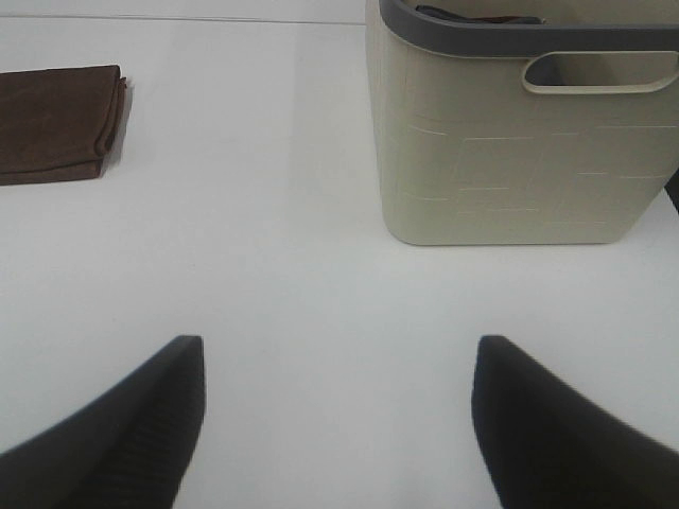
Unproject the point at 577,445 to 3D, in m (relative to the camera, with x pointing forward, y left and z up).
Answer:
(0.077, -0.034, -0.030)

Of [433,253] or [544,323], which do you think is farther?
[433,253]

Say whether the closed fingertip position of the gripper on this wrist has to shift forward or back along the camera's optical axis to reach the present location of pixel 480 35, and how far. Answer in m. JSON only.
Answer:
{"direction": "forward", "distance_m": 0.163}

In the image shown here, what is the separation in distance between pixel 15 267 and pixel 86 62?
1.017 ft

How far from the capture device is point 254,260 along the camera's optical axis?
1.483ft

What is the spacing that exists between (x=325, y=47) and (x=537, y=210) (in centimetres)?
37.8

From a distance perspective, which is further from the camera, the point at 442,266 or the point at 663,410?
the point at 442,266

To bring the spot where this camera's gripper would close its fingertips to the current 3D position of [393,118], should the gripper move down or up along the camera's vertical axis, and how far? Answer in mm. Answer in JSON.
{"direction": "up", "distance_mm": 112}

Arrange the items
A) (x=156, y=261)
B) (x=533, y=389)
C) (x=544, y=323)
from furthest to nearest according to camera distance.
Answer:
(x=156, y=261) → (x=544, y=323) → (x=533, y=389)

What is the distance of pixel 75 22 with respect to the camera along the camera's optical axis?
0.70 m

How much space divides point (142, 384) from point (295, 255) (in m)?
0.36

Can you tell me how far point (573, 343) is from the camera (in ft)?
1.32

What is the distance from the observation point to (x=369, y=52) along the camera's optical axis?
1.895 ft

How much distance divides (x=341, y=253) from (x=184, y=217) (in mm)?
149

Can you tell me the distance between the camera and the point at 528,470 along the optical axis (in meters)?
0.09

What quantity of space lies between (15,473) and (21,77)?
633 millimetres

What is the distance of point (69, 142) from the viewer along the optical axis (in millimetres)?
513

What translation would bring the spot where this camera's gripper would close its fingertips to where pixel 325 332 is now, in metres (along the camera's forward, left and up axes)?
(0.287, 0.011, -0.043)

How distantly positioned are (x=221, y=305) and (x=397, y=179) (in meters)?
0.17

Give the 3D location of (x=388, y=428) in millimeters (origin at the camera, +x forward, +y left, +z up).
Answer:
(359, -33, -130)

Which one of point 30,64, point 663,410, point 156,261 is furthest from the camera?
point 30,64

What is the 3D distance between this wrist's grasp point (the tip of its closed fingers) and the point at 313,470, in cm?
25.3

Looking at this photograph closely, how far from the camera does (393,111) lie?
0.36 metres

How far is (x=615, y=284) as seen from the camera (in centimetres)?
43.5

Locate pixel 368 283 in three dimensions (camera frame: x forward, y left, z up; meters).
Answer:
(0.437, -0.024, -0.039)

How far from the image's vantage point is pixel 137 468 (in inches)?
3.22

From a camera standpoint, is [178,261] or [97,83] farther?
[97,83]
